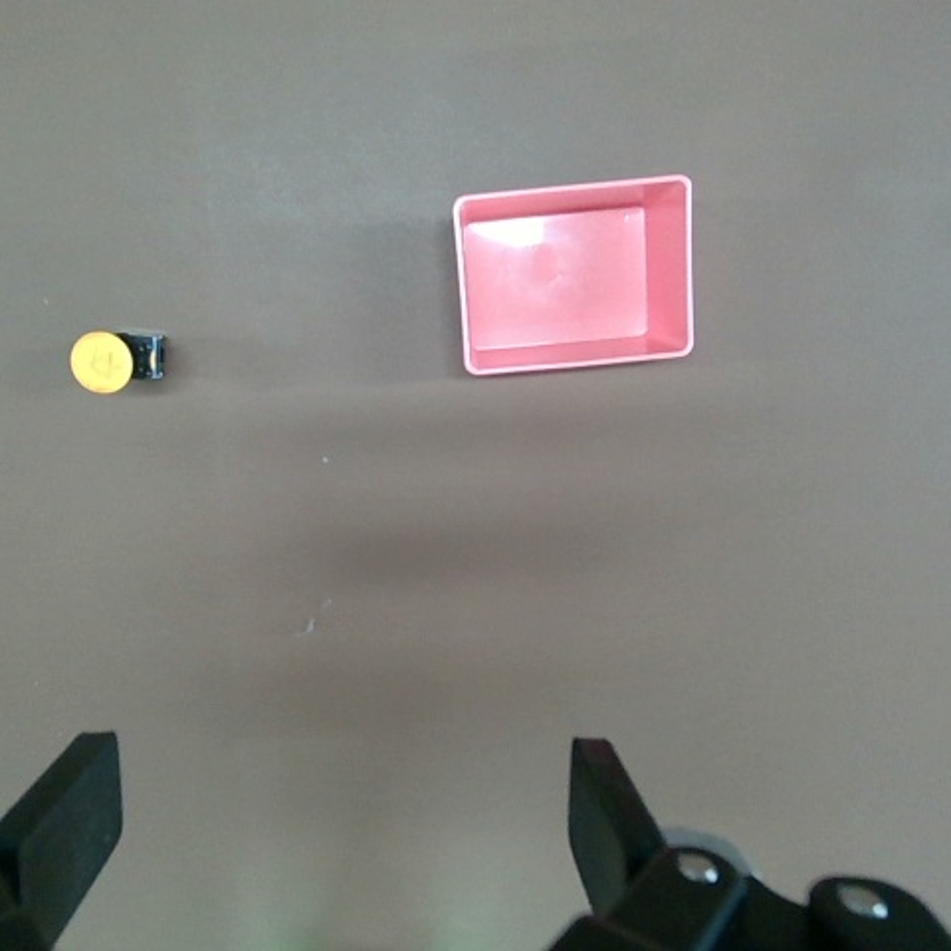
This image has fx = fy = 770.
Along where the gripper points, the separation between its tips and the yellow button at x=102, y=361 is 32.9 cm.
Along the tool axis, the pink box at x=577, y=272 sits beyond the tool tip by 39.1 cm.
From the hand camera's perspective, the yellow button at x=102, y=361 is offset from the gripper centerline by 9.6 cm up.
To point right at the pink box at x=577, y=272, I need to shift 13.6 cm to the right and 16.0 cm up.
